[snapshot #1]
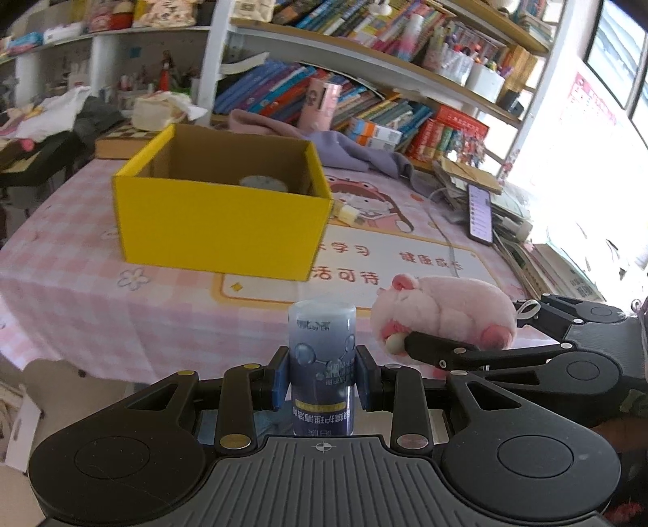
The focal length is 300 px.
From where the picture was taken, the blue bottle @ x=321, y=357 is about 120 millimetres away.
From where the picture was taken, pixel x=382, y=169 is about 757 millimetres away.
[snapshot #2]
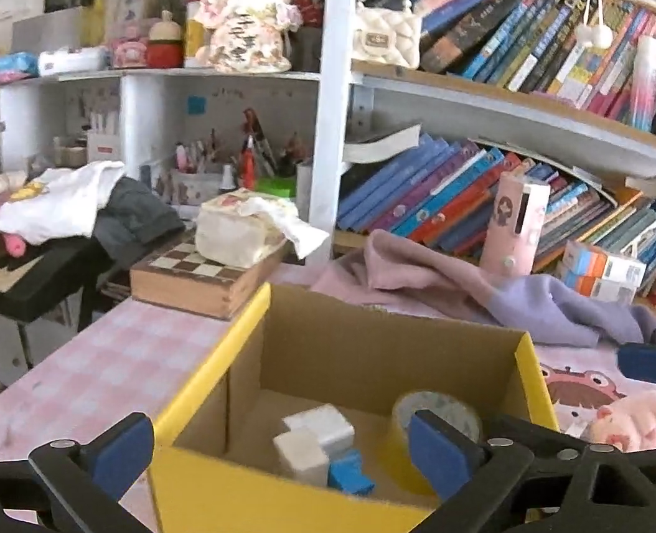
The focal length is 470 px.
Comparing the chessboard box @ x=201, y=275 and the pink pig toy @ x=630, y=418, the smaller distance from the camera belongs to the pink pig toy.
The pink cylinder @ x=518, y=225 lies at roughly 635 millimetres from the camera.
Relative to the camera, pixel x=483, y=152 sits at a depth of 702 millimetres.
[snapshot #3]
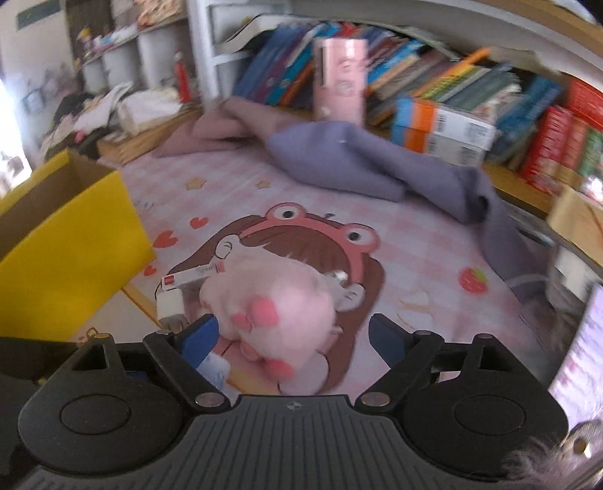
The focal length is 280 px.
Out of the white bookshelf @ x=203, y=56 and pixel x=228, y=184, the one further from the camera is the white bookshelf @ x=203, y=56.
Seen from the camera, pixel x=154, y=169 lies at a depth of 461 millimetres.
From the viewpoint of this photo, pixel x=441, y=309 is 234 millimetres away.
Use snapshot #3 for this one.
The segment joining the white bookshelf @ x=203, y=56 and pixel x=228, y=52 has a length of 54 millimetres.
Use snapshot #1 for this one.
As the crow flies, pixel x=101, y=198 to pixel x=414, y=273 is 530 millimetres.
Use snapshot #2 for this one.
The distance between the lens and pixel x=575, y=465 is 82 millimetres.
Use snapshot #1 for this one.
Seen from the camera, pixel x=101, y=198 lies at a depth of 385 millimetres.
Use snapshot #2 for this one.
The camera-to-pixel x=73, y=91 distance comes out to 1032 millimetres.
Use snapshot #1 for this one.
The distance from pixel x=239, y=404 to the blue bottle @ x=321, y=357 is 51 millimetres.
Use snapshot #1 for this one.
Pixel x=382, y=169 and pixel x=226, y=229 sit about 573 millimetres from each other.
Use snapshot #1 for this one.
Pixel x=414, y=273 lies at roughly 461 millimetres from the camera.
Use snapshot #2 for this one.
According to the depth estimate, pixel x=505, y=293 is 584 millimetres from the camera.
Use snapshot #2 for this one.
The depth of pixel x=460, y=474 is 99 millimetres.
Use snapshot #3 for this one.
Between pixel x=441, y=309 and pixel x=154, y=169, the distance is 501 millimetres.
